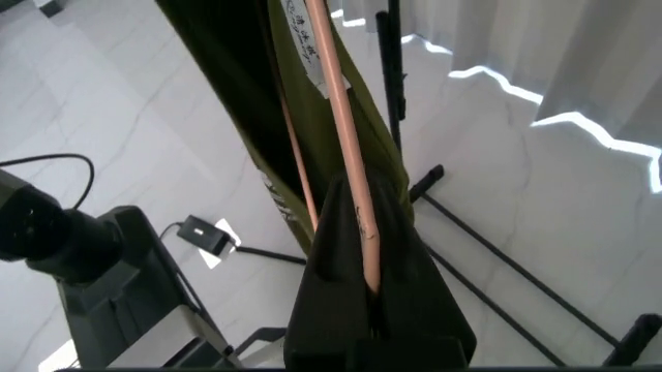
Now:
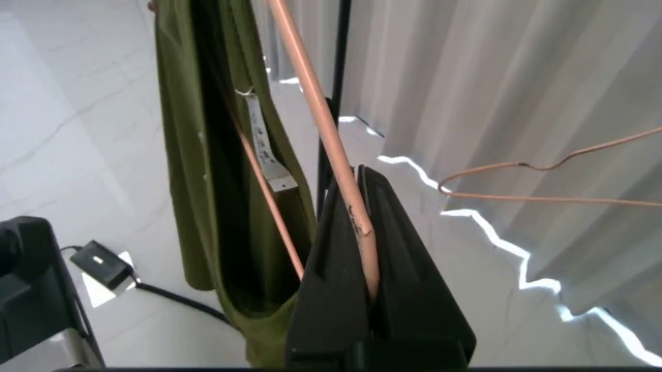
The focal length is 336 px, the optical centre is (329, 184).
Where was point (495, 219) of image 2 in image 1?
[607, 117]
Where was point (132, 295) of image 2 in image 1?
[235, 257]
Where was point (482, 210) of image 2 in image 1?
[586, 111]
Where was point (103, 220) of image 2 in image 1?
[194, 195]
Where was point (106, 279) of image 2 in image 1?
[209, 247]
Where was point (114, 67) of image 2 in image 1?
[166, 49]
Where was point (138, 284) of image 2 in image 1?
[237, 248]
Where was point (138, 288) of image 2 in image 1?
[238, 251]
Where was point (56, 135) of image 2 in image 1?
[136, 127]
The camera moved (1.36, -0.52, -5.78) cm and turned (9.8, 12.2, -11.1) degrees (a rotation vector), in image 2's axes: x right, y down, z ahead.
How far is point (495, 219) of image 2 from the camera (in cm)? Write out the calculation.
Same point in image 1: (607, 117)
Lens distortion: small
Without the rotation = (607, 117) rotated by (-9.8, -12.2, 11.1) degrees = (503, 221)
Parallax in x = 503 - 495 = 8 px, too small to triangulate
Depth by eye: about 132.0 cm
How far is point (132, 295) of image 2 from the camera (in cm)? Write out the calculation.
Same point in image 1: (235, 257)
Lens distortion: small
Without the rotation = (235, 257) rotated by (-9.8, -12.2, 11.1) degrees = (123, 300)
Parallax in x = 123 - 132 = -9 px, too small to triangulate
Depth by eye: about 112.0 cm
